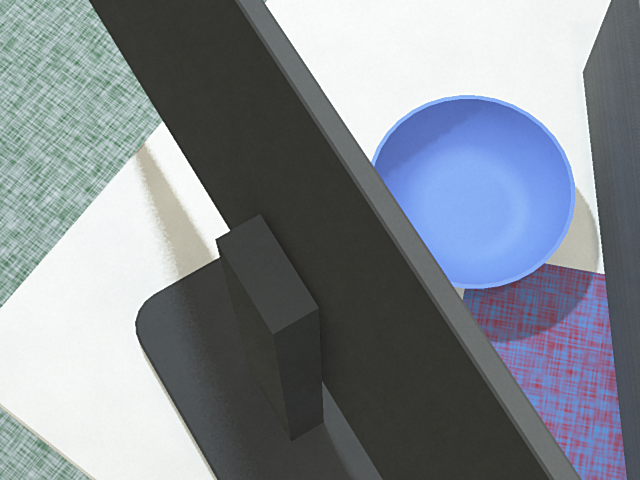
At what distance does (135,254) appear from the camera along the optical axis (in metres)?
0.920

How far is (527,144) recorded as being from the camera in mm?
918

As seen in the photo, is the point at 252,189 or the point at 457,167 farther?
the point at 457,167

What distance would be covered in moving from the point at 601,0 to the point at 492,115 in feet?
0.472

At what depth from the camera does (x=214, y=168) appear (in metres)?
0.709

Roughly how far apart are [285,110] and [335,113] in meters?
0.038

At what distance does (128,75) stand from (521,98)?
0.848 meters

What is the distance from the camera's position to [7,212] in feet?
5.367

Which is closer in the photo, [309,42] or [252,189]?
[252,189]

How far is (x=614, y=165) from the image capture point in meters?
0.867

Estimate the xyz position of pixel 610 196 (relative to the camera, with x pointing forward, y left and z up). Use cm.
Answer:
(88.2, -19.7, 2.9)

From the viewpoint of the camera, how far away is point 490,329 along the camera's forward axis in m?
0.896

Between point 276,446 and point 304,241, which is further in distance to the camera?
point 276,446

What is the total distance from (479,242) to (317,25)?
0.209m

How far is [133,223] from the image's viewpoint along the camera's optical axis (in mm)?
927

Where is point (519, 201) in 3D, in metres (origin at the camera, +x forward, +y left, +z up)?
(0.923, -0.141, 0.027)

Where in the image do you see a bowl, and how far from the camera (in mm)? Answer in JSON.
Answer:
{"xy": [479, 187], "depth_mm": 927}

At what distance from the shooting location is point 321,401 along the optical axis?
803 mm
